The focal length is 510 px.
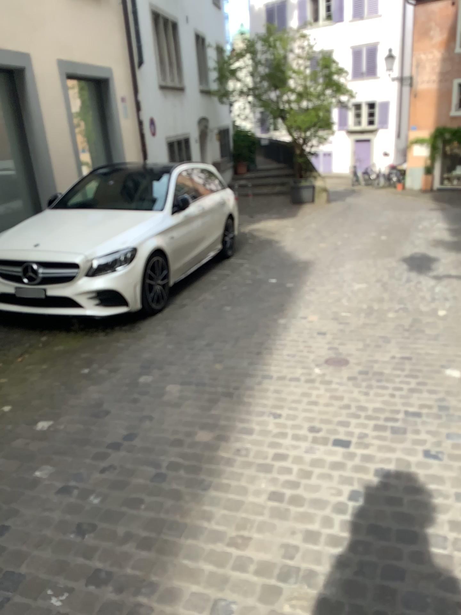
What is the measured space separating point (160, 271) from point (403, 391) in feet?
8.70

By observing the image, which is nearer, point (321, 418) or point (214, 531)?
point (214, 531)

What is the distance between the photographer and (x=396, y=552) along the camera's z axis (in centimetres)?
194

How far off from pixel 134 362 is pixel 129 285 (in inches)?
37.5

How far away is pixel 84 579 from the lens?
6.30 feet

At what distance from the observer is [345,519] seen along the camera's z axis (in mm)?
2139

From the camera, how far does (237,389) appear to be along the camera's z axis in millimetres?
3395

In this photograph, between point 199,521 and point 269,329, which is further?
point 269,329

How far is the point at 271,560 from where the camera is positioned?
6.39ft

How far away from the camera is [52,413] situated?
3234 millimetres

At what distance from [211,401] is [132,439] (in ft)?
1.97

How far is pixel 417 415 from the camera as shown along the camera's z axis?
2.91m

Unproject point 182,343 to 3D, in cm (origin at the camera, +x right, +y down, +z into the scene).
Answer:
(-40, 36, 429)

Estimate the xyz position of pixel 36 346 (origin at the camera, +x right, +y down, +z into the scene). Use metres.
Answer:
(-1.72, 0.40, 4.50)

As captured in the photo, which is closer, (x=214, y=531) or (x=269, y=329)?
(x=214, y=531)

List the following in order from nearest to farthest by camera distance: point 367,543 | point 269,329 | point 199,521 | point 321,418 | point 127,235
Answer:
1. point 367,543
2. point 199,521
3. point 321,418
4. point 269,329
5. point 127,235

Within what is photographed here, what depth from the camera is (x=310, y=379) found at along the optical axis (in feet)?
11.4

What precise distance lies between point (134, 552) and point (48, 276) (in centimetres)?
306

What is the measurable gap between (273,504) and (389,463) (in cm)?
64

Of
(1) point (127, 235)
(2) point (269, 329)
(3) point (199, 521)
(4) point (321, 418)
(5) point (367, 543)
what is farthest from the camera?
(1) point (127, 235)

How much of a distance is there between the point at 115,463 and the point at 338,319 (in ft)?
8.68

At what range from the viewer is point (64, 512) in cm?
230

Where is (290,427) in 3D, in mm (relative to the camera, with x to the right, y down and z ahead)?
(346, 718, 2871)
